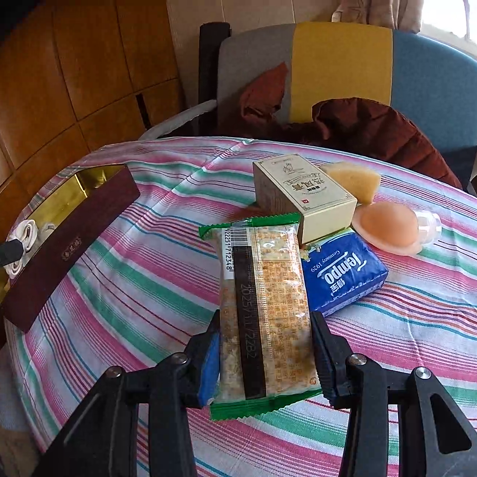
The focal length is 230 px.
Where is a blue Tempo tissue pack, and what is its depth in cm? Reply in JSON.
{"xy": [342, 275], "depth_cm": 14.8}
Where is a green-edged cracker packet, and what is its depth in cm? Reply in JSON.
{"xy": [264, 312], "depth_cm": 10.4}
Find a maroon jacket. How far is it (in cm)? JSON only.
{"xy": [379, 136], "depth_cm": 38.9}
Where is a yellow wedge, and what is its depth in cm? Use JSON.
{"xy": [353, 180], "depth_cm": 19.4}
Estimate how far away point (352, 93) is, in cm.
61.0
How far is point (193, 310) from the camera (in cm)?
16.6
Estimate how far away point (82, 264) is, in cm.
20.9
